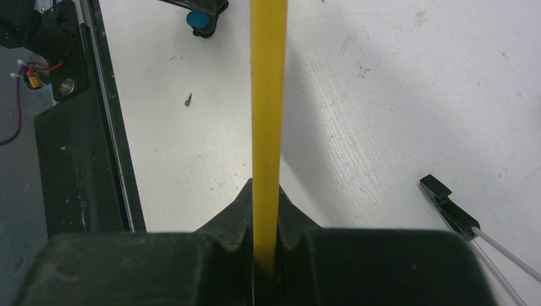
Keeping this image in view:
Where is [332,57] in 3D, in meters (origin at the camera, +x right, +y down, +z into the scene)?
(0.083, -0.126, 0.362)

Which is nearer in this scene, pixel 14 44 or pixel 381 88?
pixel 381 88

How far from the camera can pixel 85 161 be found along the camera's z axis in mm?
432

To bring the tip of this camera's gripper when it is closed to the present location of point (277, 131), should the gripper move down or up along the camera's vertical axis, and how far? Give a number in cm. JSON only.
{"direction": "up", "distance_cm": 2.3}

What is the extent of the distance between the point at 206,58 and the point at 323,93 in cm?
18.6

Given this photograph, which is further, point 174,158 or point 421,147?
point 174,158

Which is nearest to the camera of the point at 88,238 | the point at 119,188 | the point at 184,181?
the point at 88,238

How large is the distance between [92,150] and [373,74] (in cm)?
42.9

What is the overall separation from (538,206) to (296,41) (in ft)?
1.077

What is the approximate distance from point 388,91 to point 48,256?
1.176ft

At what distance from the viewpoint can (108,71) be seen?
0.463m

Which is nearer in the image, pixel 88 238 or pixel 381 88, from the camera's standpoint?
pixel 88 238

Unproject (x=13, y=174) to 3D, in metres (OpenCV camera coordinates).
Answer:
(-0.436, 0.037, 0.468)

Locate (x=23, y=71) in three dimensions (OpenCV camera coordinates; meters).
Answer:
(-0.455, -0.151, 0.509)

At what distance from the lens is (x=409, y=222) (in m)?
0.301

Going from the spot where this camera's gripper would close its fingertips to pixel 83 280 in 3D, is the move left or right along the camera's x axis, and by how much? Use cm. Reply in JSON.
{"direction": "left", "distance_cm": 1.7}

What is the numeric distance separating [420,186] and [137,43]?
1.539 ft

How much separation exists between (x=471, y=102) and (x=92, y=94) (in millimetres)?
545

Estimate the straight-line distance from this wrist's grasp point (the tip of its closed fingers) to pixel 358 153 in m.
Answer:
0.212

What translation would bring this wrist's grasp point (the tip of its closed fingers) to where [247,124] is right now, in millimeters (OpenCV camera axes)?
(-25, -56, 225)

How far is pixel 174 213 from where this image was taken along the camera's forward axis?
0.376 meters

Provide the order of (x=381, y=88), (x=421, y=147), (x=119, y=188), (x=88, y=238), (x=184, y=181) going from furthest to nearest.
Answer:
(x=119, y=188)
(x=184, y=181)
(x=381, y=88)
(x=421, y=147)
(x=88, y=238)

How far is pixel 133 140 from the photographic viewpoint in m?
0.419

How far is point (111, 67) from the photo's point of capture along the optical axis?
46.2cm

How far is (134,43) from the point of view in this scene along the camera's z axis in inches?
18.02

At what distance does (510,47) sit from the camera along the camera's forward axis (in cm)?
30.9

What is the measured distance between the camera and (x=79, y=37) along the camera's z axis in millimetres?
486
